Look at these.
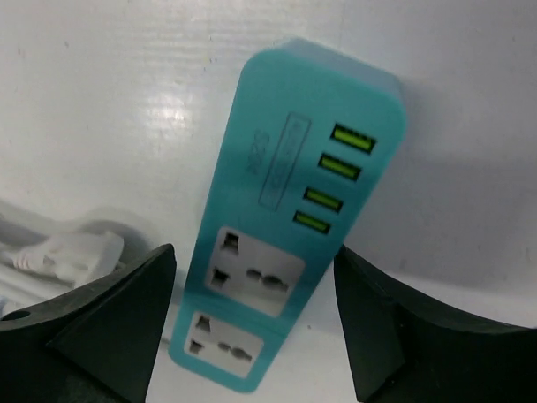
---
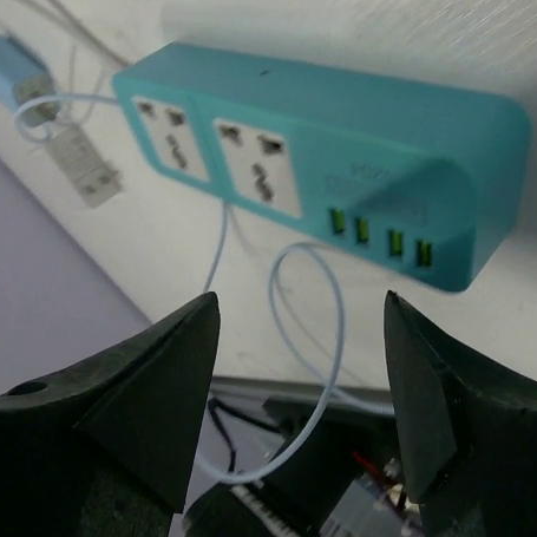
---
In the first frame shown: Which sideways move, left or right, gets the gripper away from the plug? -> right
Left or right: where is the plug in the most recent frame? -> left
